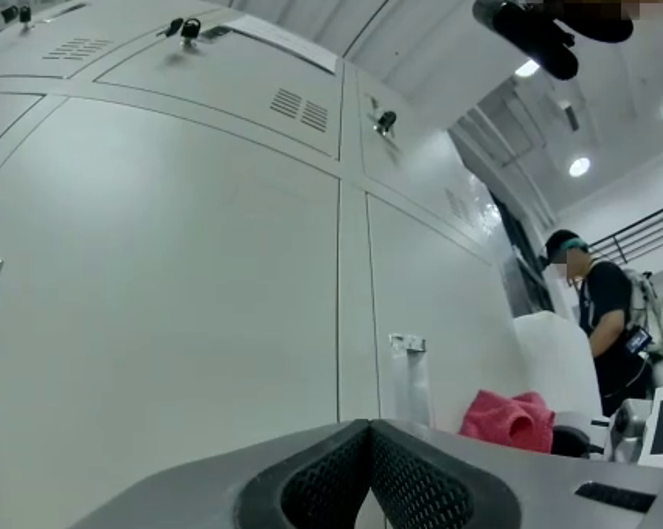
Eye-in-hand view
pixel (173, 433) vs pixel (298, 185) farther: pixel (298, 185)
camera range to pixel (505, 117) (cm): 310.8
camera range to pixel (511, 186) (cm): 390.2
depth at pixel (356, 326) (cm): 15.4
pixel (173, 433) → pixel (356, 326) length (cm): 12.1
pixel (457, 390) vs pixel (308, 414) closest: pixel (308, 414)
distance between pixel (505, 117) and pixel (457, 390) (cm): 484.7
